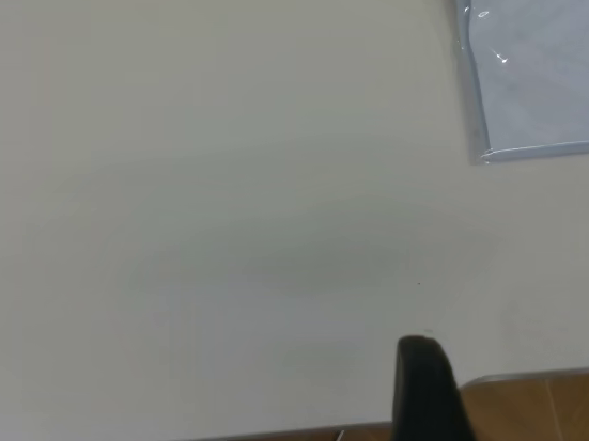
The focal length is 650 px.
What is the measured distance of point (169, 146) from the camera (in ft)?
1.844

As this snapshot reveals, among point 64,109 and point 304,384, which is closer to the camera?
point 304,384

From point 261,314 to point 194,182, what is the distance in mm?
130

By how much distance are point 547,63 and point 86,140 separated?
15.97 inches

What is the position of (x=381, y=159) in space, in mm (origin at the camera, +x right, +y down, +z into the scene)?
(72, -51, 546)

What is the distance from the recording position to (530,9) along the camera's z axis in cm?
60.3

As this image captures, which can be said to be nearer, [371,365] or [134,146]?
[371,365]

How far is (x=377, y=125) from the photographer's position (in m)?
0.560

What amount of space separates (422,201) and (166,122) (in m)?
0.230

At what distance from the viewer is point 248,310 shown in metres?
0.497

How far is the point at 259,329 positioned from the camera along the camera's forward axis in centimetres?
49.0

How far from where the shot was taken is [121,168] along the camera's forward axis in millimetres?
555

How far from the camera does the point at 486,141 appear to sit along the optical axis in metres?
0.548

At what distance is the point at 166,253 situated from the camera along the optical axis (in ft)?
1.706

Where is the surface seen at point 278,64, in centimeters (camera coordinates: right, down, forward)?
(-1.4, -14.0, 59.3)

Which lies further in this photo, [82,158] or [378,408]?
[82,158]

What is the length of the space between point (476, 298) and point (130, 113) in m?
0.330

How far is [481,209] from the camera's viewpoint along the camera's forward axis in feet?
1.710

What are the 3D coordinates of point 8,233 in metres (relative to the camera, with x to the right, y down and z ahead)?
(-0.230, 0.010, 0.534)

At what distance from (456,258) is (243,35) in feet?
0.932

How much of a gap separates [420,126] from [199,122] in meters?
0.190
